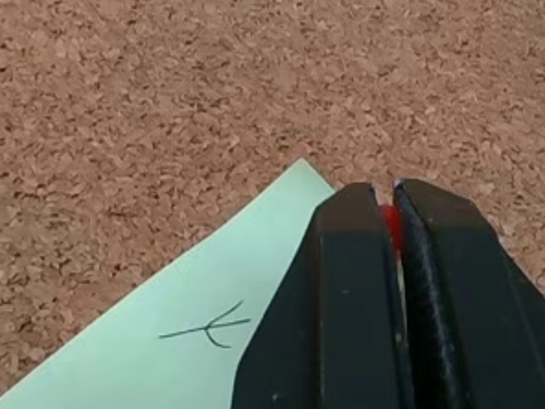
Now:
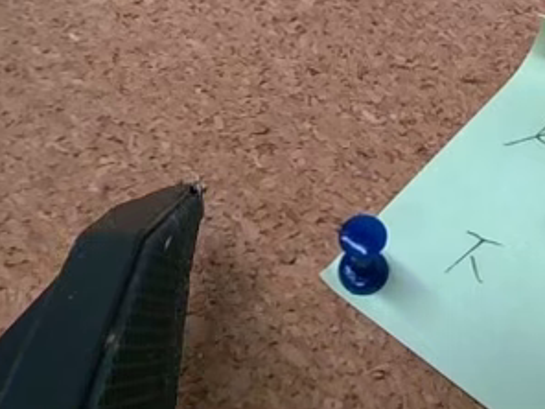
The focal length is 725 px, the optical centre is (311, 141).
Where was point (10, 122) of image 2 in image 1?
out of view
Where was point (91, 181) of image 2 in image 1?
out of view
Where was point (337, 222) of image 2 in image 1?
out of view
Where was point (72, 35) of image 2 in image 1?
out of view
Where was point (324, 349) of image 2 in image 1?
out of view
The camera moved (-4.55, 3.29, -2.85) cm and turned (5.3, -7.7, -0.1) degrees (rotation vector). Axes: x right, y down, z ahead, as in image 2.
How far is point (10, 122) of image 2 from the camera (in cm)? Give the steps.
Match in image 1: out of view, so can't triangulate
Estimated depth: about 13.1 cm
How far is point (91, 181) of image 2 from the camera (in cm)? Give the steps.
Match in image 1: out of view, so can't triangulate
Estimated depth: about 12.3 cm
